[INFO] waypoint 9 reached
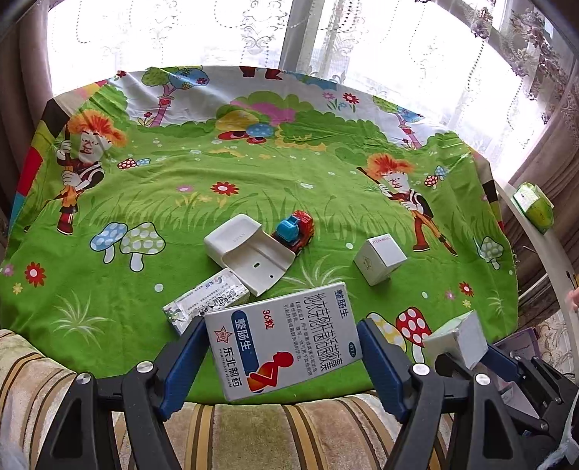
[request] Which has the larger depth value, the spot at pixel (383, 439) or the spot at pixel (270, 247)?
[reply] The spot at pixel (270, 247)
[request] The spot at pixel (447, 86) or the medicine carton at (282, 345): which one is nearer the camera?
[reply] The medicine carton at (282, 345)
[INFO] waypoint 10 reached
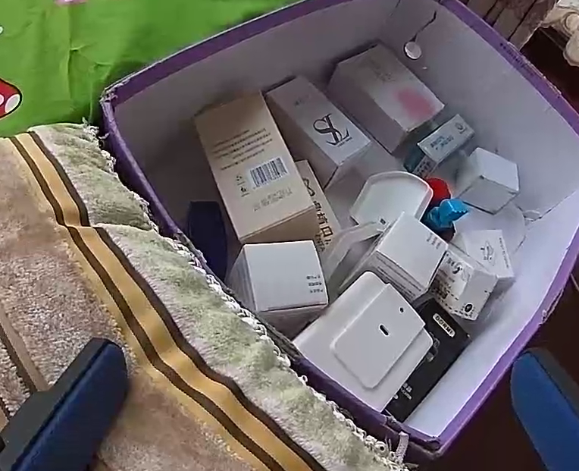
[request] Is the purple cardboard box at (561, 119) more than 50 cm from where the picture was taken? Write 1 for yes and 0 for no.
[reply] 0
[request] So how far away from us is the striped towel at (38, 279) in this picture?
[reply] About 11.3 cm
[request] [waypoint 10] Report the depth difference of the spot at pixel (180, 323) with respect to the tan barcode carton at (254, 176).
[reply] About -16.2 cm
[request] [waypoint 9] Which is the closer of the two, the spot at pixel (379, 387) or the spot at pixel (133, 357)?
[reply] The spot at pixel (379, 387)
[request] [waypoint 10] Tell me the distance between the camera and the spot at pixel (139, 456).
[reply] About 9.1 cm
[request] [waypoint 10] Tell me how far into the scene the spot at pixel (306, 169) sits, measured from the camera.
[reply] About 34.9 cm
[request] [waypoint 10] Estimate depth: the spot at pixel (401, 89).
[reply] About 39.5 cm
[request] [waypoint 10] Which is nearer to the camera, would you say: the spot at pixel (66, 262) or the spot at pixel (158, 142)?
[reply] The spot at pixel (66, 262)
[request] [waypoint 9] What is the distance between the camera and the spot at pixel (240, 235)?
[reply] About 24.5 cm
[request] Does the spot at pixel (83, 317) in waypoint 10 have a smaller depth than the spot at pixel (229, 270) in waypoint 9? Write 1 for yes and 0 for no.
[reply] 1
